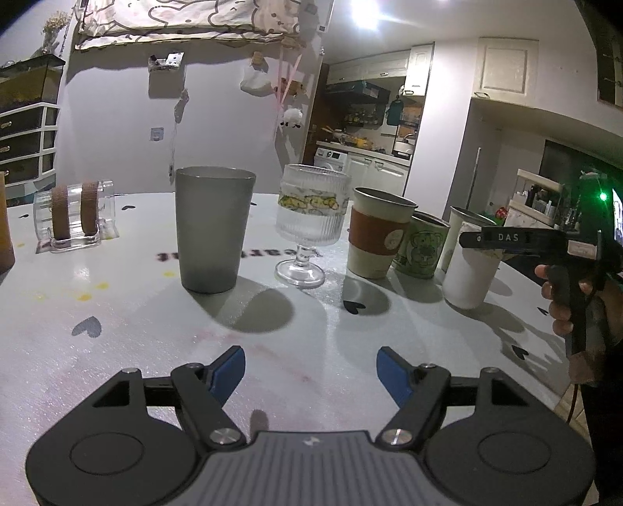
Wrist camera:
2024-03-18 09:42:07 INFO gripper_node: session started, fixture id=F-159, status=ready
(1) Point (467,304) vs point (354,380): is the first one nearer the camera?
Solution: no
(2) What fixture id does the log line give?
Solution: Fixture id F-159
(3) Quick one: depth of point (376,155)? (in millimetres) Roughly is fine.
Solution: About 2320 millimeters from the camera.
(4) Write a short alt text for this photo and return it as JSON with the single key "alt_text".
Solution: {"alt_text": "A gripper facing a white table with several cups and a clear stemmed glass, with a kitchen in the background"}
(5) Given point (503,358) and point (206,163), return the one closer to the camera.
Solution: Point (503,358).
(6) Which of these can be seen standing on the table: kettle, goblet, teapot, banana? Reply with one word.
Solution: Goblet
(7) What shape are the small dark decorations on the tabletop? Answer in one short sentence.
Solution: They are shaped like hearts.
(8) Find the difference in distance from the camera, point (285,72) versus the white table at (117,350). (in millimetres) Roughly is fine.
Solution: Roughly 839 millimeters farther from the camera.
